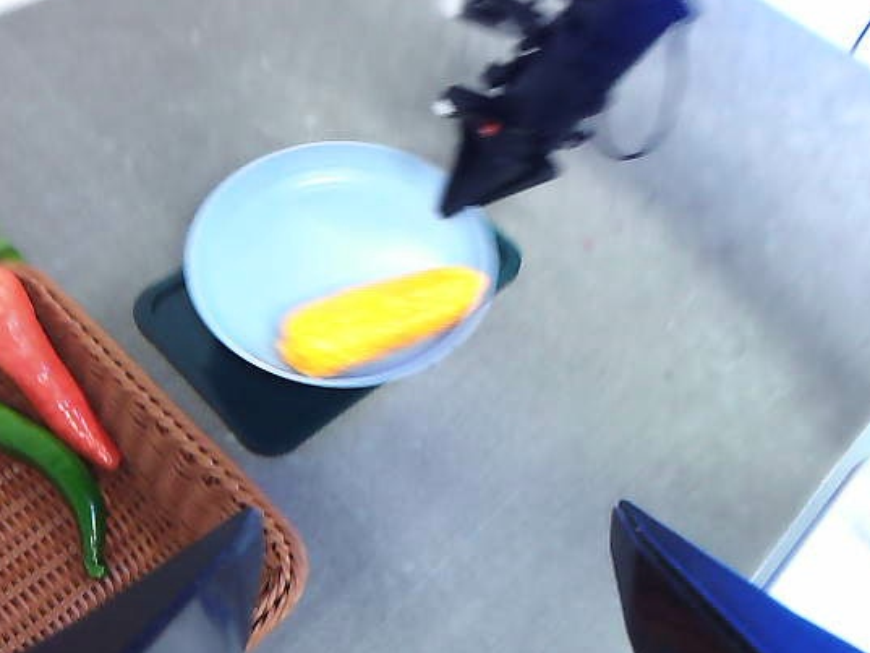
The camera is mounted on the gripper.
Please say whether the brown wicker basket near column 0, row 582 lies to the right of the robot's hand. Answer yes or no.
No.
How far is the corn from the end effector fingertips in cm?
37.6 centimeters.
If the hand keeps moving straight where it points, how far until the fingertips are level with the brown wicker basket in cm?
23.8 centimeters.
